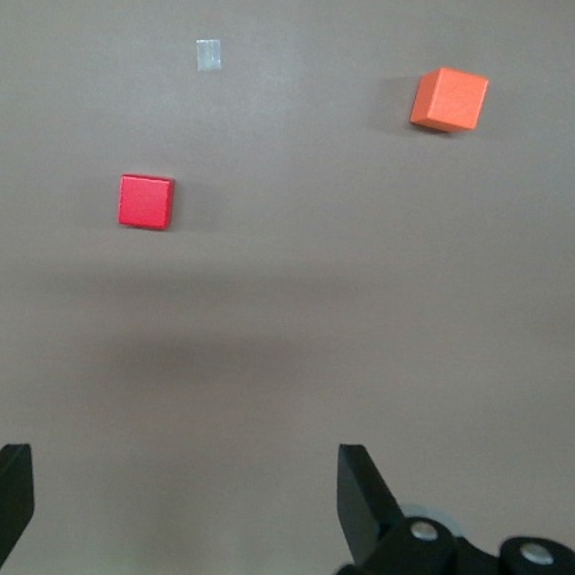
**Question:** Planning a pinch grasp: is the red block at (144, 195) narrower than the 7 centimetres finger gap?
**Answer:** yep

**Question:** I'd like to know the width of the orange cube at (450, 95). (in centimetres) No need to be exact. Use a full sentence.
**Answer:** Side to side, the width of the orange cube at (450, 95) is about 6 centimetres.

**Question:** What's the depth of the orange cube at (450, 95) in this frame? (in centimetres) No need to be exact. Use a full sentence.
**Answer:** Looking through the camera, the orange cube at (450, 95) is about 49 centimetres away.

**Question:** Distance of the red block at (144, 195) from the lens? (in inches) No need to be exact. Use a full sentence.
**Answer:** The distance from the camera to the red block at (144, 195) is 20 inches.

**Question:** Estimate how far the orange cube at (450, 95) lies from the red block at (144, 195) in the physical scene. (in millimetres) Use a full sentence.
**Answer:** The vector from the red block at (144, 195) to the orange cube at (450, 95) has a length of 311 millimetres.

